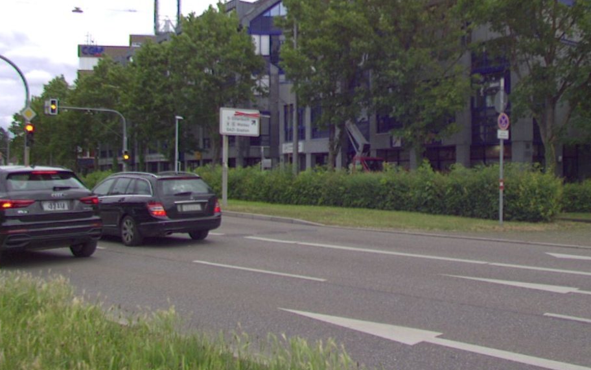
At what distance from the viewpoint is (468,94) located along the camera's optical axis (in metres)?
29.0

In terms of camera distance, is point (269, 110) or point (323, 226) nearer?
point (323, 226)

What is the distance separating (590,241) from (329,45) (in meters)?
21.7

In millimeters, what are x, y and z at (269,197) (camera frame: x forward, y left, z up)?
(30073, 1157, -532)

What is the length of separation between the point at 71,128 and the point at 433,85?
56039 millimetres

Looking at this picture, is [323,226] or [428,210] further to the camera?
[428,210]

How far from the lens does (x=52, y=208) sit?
423 inches

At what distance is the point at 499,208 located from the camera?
18.3 m

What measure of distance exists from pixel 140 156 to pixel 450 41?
133 feet

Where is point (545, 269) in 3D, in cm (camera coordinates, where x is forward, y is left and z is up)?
(949, -378, -123)

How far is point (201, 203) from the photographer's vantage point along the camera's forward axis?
520 inches

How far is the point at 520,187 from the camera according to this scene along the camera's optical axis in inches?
707

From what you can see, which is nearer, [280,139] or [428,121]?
[428,121]

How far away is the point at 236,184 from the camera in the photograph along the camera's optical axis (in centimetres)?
3262

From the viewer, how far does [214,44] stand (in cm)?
4770

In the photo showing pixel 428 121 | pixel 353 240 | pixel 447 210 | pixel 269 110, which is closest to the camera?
pixel 353 240

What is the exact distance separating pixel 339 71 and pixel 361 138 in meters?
4.89

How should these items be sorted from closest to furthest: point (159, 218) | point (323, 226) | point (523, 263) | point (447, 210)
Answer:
point (523, 263), point (159, 218), point (323, 226), point (447, 210)

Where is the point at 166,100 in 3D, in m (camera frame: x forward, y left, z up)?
(50.85, 9.89, 6.37)

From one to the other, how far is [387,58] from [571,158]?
11437mm

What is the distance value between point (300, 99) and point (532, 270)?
32370 millimetres

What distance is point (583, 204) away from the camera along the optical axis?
2224cm

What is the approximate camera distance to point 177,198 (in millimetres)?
12906
